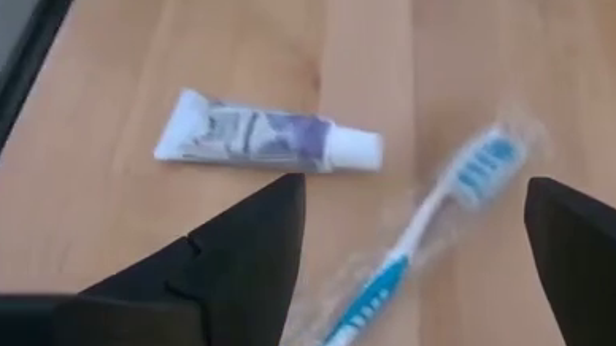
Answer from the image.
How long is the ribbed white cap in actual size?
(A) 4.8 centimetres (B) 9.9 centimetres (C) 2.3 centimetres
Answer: (C)
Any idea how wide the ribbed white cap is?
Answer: 1.6 centimetres
